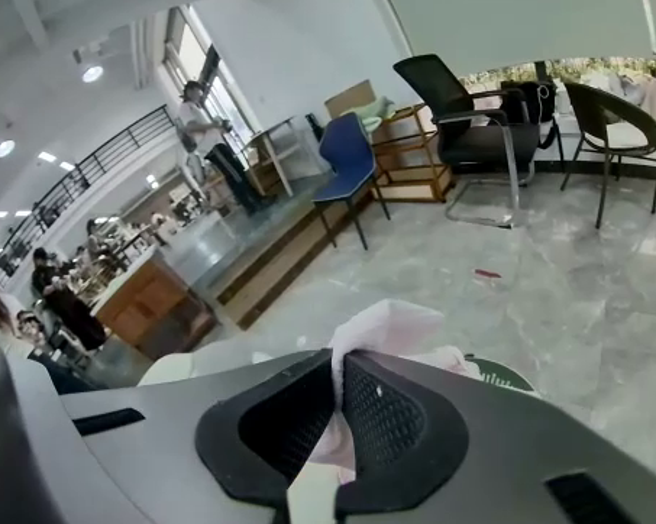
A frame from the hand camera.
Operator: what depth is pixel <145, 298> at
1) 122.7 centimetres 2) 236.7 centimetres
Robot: 1)
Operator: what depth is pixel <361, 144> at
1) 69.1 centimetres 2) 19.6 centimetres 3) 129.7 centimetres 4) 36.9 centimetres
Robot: 3)
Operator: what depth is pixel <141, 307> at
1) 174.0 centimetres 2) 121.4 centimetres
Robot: 2)
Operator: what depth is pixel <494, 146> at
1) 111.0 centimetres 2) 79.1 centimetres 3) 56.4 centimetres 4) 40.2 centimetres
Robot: 2)
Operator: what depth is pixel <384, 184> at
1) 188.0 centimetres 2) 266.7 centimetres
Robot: 1)
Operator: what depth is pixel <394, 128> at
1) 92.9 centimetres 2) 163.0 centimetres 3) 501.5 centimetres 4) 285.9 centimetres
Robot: 2)
